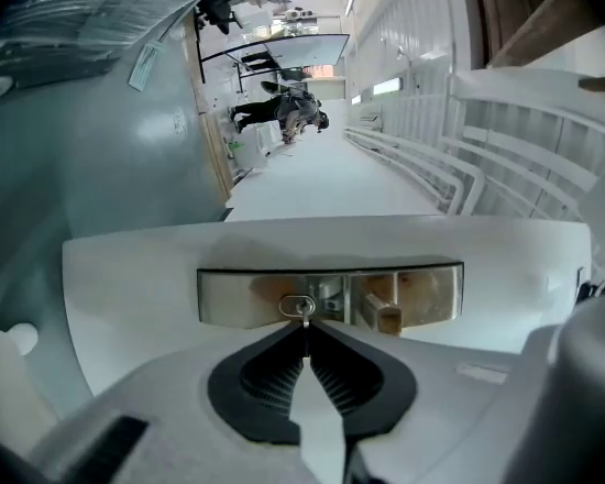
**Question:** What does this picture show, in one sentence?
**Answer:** It shows a close, wide-angle view of a gripper at a lock plate on the edge of what looks like a white door, with a person in the room beyond.

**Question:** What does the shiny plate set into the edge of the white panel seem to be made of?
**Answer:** Polished metal

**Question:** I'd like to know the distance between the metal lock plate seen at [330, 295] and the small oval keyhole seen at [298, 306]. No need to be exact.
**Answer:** 0.03 m.

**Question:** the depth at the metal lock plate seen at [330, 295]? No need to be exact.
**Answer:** 0.15 m.

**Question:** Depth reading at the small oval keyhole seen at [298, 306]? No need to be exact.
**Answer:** 0.15 m.

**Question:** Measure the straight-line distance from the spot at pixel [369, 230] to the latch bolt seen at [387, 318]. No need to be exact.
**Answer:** 0.09 m.

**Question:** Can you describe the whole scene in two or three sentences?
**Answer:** A gripper with black-edged jaws is in front of the edge of a white panel fitted with a shiny plate that has an oval opening and a block sticking out. Behind it is a bright room, seen sideways, with a person in dark clothes standing near a table. Curved white rails run along the other side of the room.

